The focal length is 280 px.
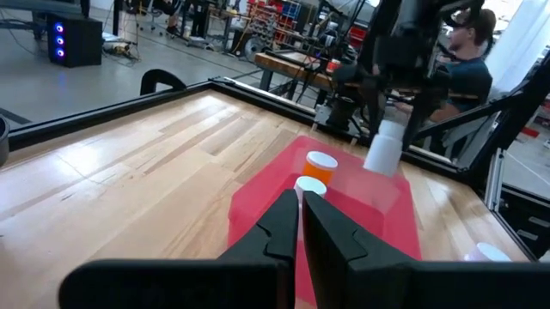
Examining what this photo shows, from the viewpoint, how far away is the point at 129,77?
2995mm

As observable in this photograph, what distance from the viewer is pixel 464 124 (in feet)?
2.185

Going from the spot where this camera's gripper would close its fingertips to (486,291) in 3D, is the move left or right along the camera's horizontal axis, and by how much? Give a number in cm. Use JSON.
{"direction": "right", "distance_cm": 1.8}

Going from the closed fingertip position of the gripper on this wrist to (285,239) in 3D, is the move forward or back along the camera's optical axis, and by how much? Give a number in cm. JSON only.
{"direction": "back", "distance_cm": 4.2}

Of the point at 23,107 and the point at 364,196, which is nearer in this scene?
the point at 364,196

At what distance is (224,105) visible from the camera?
0.691m

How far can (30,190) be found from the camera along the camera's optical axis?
11.33 inches

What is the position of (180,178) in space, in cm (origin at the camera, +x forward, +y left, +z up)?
(37.9, 13.2, -3.0)

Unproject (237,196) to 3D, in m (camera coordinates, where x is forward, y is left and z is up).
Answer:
(0.273, 0.039, -0.039)

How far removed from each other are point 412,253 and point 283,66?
143.8 centimetres

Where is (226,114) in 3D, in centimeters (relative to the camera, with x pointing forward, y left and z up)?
(63.6, 11.6, 9.8)

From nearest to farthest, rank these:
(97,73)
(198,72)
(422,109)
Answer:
1. (422,109)
2. (97,73)
3. (198,72)

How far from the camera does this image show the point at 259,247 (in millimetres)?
63

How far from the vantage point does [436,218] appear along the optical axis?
485 mm

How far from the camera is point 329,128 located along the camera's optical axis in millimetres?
709

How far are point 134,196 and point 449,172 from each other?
2.281ft

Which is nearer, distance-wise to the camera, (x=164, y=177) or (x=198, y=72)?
(x=164, y=177)

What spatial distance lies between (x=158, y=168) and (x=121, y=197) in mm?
75

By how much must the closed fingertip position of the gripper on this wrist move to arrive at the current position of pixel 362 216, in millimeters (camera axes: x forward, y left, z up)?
(312, -119, -71)

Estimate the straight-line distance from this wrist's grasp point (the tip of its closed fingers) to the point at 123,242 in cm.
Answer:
23.1

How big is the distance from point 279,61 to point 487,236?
1.344 meters

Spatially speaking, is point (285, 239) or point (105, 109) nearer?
point (285, 239)

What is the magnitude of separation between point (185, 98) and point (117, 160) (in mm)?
311

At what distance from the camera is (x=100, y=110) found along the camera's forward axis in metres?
0.455

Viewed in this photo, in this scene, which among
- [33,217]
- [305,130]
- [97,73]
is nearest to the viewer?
[33,217]

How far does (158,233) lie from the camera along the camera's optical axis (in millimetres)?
287

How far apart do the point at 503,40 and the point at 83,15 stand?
477.2 centimetres
